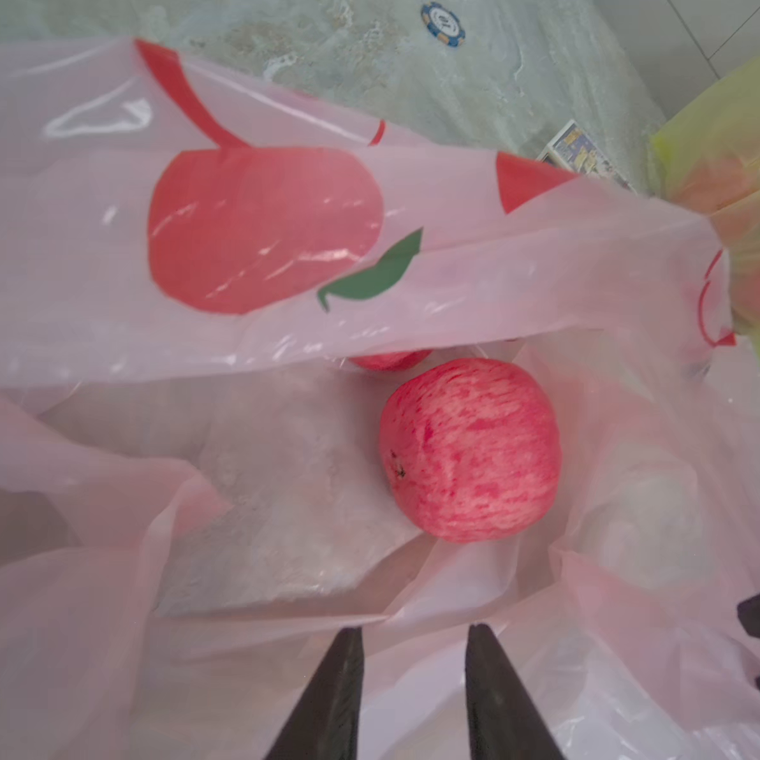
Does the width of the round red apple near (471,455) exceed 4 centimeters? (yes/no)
Yes.
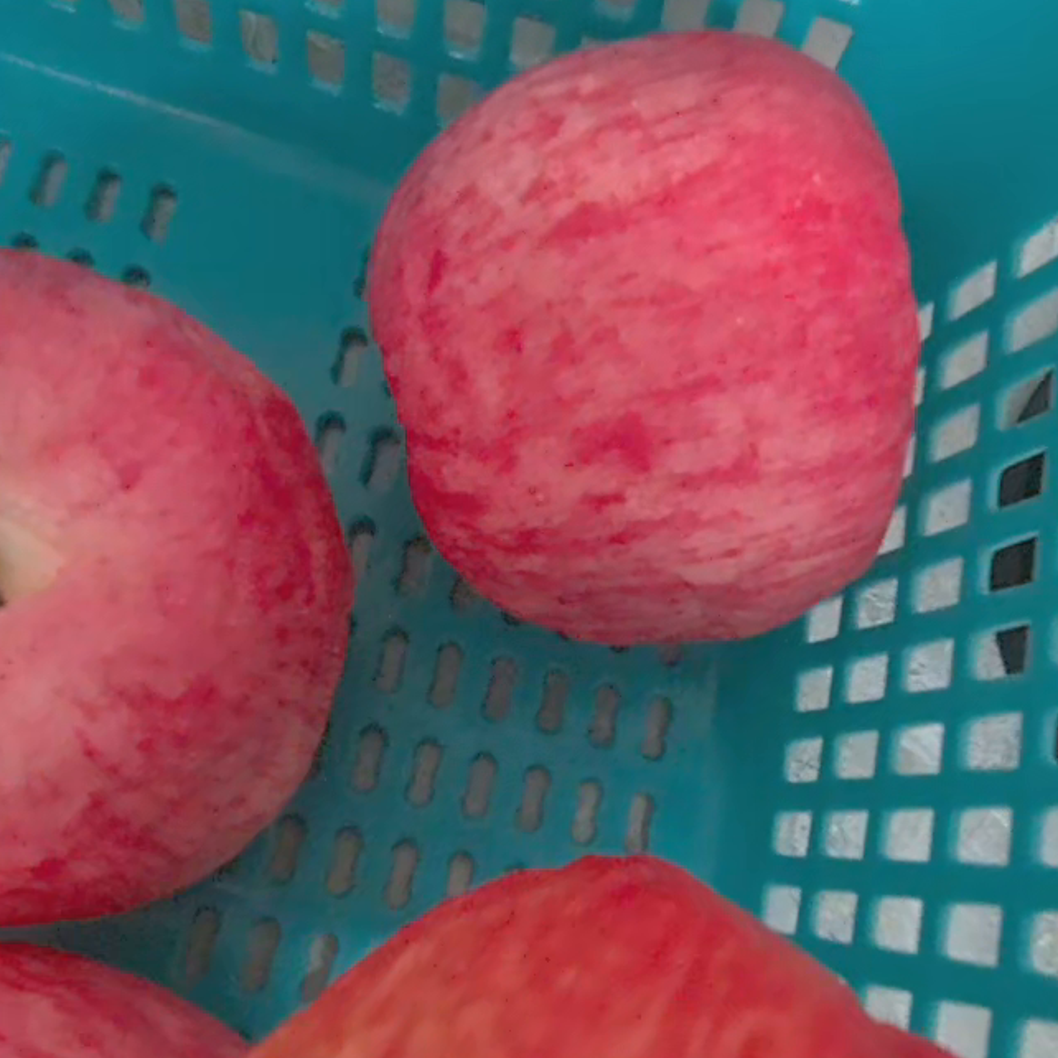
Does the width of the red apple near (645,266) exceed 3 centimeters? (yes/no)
Yes.
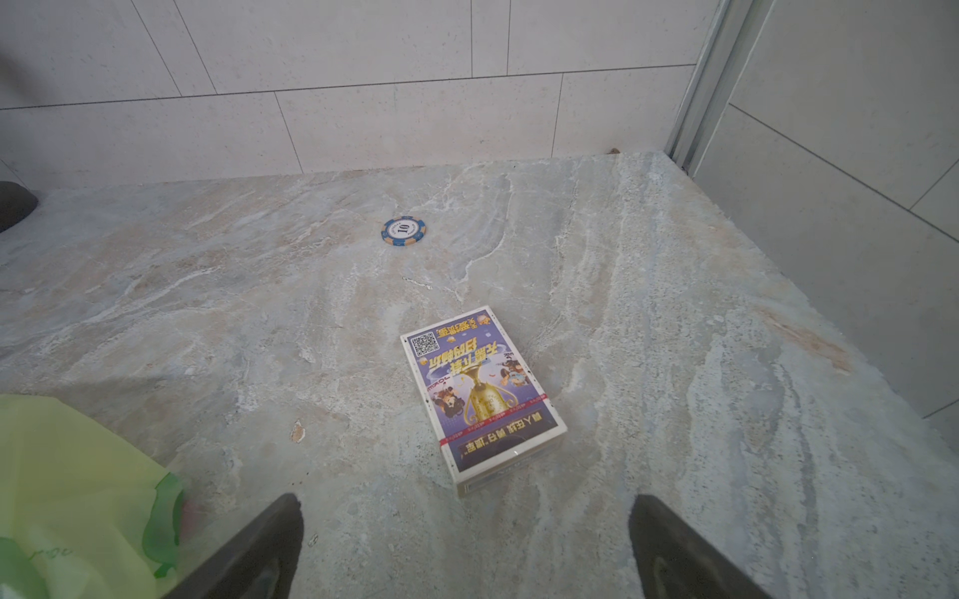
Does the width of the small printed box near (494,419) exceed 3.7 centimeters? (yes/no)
Yes.
